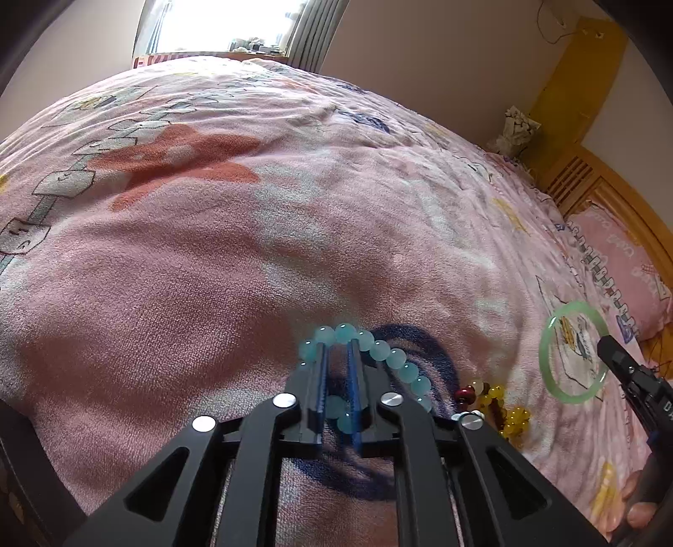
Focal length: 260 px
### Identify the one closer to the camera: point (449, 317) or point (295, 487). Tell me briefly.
Point (295, 487).

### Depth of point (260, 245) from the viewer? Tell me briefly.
Depth: 14.4 cm.

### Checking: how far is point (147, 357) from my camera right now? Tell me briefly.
Approximately 8.7 cm.

